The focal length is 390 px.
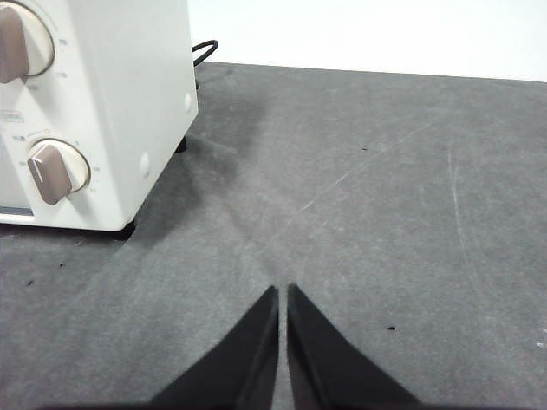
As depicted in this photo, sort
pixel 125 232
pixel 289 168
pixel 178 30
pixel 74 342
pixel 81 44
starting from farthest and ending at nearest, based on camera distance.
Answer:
pixel 289 168 → pixel 178 30 → pixel 125 232 → pixel 74 342 → pixel 81 44

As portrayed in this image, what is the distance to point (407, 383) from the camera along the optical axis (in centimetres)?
21.7

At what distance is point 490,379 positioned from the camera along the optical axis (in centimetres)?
22.0

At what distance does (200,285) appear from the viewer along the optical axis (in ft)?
0.891

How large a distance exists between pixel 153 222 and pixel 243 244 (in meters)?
0.079

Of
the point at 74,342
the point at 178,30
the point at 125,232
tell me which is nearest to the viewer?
the point at 74,342

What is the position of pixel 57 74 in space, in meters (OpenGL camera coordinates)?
(-0.114, 0.069, -0.210)

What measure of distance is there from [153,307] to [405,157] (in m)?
0.304

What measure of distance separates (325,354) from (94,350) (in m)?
0.196

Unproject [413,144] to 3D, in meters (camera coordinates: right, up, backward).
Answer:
(0.162, 0.071, -0.453)

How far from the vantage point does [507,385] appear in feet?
0.712

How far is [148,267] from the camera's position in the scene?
0.284m

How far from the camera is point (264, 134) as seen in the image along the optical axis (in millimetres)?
461

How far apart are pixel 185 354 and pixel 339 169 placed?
0.801ft

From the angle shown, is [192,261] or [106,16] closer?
[106,16]

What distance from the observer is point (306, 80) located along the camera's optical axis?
0.623 m

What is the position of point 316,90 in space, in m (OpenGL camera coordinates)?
(0.065, 0.172, -0.587)

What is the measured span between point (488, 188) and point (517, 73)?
0.368m

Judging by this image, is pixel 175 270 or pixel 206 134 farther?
pixel 206 134

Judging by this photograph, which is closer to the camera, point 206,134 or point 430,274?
point 430,274

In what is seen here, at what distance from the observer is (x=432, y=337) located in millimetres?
241

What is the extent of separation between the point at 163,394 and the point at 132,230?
0.261 metres

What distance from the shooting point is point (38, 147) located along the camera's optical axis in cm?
23.5
